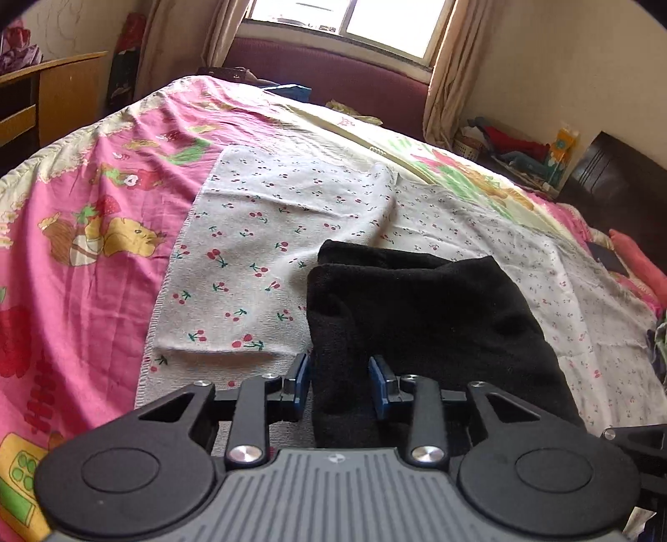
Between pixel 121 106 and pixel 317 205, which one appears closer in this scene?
pixel 317 205

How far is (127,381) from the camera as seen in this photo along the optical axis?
13.8 centimetres

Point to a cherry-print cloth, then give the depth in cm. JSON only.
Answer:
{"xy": [250, 249], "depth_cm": 25.2}

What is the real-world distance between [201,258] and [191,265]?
0.011 metres

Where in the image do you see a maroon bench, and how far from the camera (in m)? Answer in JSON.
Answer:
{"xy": [334, 83], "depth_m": 1.677}

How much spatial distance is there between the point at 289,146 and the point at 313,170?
132 mm

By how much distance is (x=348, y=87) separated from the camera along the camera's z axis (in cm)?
170.7

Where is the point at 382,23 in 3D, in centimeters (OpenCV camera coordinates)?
(34.4, -192.3, 161.5)

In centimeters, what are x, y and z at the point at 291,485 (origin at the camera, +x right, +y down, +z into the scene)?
(-0.9, 3.8, 5.1)

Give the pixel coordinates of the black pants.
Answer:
(421, 317)

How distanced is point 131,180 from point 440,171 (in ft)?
2.324

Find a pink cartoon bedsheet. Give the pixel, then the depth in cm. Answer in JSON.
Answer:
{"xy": [84, 233], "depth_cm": 20.3}

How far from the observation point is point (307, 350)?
18.2cm

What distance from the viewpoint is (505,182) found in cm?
99.3

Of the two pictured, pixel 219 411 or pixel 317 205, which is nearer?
pixel 219 411

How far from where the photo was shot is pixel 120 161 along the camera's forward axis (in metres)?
0.328

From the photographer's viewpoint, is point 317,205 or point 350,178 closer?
point 317,205

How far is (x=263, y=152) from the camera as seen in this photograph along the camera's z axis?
0.442m

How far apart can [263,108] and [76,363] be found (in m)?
0.779

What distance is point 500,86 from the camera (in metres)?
1.719

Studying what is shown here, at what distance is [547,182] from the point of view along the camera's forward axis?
1.517 meters
